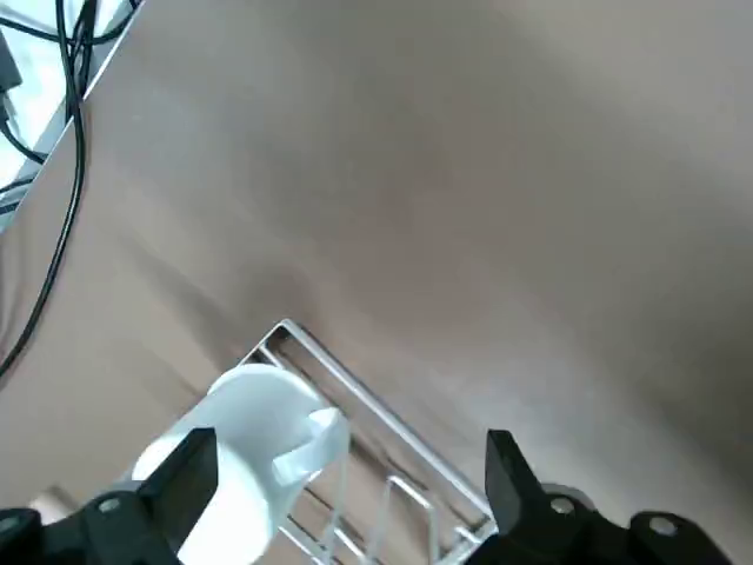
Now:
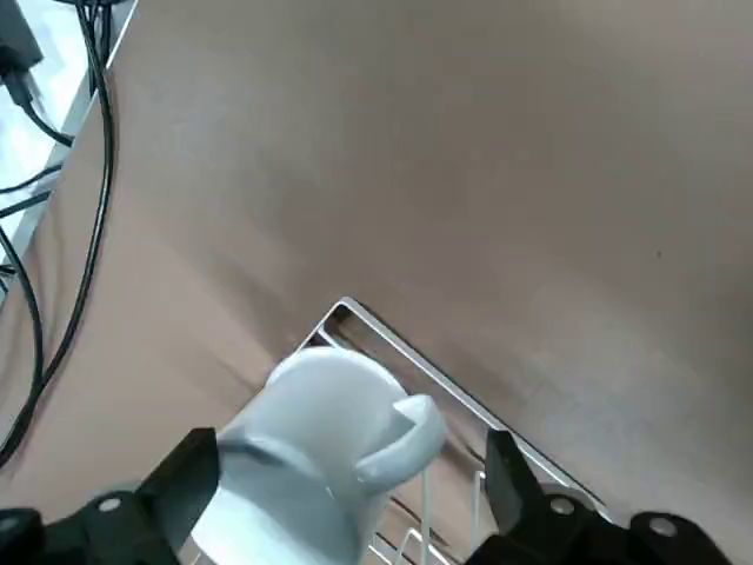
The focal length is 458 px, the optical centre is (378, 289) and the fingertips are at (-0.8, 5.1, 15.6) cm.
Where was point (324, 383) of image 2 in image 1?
[257, 393]
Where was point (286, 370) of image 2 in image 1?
[226, 380]
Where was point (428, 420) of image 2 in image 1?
[334, 427]
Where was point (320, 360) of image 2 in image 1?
[255, 374]
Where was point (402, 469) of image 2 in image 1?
[309, 466]
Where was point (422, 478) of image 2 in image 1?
[341, 478]
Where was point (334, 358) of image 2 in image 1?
[266, 373]
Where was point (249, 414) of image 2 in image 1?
[191, 419]
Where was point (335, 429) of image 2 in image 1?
[264, 432]
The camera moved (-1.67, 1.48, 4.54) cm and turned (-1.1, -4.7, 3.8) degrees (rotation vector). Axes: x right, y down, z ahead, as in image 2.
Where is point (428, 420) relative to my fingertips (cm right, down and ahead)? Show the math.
Same point in image 1: (334, 427)
Lens distortion: small
With the camera's turn undone = (334, 427) rotated by (1.1, 4.7, -3.8) degrees = (381, 418)
Shift in x = 381 - 428 = -47 px
Pixels from centre = 381 - 378 = 3 px
Depth = (focal length * move right - pixels from centre * move ahead) / shift = (458 * (-1.67) - 3 * 4.54) / (-47) = (-764.86 - 13.62) / (-47) = -778.48 / (-47) = 16.6 cm
Right of the camera = (x - centre x) * depth / focal length = (428 - 378) * 16.6 / 458 = 1.8 cm
Down from the camera = (y - centre y) * depth / focal length = (420 - 289) * 16.6 / 458 = 4.7 cm
Offset = (right, down, depth) - fingertips = (1.8, 4.7, 16.6) - (-0.8, 5.1, 15.6) = (2.6, -0.4, 1.0) cm
If I closed now, would that point be between the fingertips? maybe
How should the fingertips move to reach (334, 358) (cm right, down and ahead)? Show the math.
Same point in image 1: (266, 373)
Lens distortion: small
With the camera's turn undone = (266, 373) rotated by (1.1, 4.7, -3.8) degrees = (311, 369)
Shift in x = 311 - 334 = -23 px
Pixels from centre = 311 - 378 = -67 px
Depth = (focal length * move right - pixels from centre * move ahead) / shift = (458 * (-1.67) - (-67) * 4.54) / (-23) = (-764.86 - (-304.18)) / (-23) = -460.68 / (-23) = 20.0 cm
Right of the camera = (x - centre x) * depth / focal length = (334 - 378) * 20.0 / 458 = -1.9 cm
Down from the camera = (y - centre y) * depth / focal length = (358 - 289) * 20.0 / 458 = 3.0 cm
Offset = (right, down, depth) - fingertips = (-1.9, 3.0, 20.0) - (-0.8, 5.1, 15.6) = (-1.1, -2.1, 4.4) cm
If I closed now, would that point be between the fingertips? no
